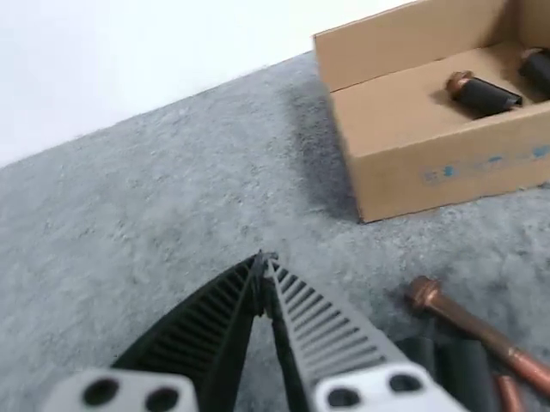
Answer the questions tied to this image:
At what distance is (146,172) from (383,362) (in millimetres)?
288

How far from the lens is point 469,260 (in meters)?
0.194

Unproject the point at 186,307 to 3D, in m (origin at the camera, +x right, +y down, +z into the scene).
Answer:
(-0.023, 0.027, 0.102)

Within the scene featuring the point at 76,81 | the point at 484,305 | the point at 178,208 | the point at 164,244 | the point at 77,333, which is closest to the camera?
the point at 484,305

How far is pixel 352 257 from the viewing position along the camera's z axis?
0.214m

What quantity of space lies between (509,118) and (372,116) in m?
0.118

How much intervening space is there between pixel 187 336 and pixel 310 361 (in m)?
0.030

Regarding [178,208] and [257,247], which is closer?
[257,247]

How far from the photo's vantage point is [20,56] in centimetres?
35.1

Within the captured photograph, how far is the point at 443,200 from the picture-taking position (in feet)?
0.702

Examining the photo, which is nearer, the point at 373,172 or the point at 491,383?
the point at 491,383

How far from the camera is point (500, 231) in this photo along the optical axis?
200 millimetres

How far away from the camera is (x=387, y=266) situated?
0.670 ft

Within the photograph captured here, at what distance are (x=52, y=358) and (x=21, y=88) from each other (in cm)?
27.4

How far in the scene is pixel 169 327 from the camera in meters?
0.093

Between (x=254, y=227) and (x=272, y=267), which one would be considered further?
(x=254, y=227)

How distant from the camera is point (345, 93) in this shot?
0.317 meters

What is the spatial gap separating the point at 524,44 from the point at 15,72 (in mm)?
431

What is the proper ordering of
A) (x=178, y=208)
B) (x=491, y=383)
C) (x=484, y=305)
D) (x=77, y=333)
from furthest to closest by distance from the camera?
(x=178, y=208) > (x=77, y=333) > (x=484, y=305) > (x=491, y=383)

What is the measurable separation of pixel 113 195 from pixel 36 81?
153 mm

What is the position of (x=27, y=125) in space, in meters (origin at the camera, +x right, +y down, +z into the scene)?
(-0.253, -0.083, 0.397)

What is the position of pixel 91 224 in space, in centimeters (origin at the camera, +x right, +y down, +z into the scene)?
(-14.3, 1.4, 30.2)

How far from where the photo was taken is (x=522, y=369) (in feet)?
0.501
